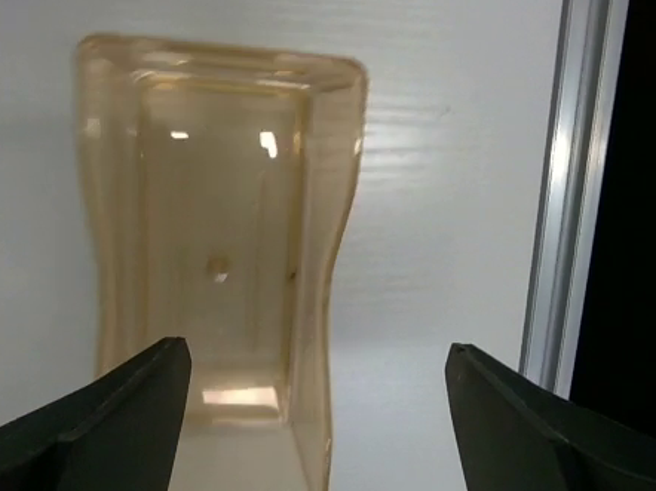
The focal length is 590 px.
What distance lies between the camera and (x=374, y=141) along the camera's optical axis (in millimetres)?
234

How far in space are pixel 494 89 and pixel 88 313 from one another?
0.610ft

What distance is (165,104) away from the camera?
216mm

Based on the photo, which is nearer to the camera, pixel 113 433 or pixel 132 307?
pixel 113 433

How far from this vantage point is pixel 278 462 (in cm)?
25.6

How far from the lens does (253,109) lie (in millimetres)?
222

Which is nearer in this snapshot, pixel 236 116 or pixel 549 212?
pixel 236 116

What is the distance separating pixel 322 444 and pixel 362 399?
28 millimetres

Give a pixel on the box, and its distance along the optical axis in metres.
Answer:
(217, 282), 0.236 metres

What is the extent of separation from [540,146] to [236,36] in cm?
13.2

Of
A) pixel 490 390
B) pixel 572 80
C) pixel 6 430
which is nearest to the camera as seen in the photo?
pixel 6 430

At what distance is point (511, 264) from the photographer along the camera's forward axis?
0.259m

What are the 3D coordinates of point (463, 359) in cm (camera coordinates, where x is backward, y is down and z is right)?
(-13.2, 2.6, 3.1)

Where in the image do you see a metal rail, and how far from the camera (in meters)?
[573, 163], 0.254 meters

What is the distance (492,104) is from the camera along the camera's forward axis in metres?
0.239

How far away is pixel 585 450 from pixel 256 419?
195mm

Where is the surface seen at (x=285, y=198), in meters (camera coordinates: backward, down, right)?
(-0.233, -0.019, -0.017)

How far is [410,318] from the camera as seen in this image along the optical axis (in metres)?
0.257

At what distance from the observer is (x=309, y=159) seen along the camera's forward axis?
0.231 m
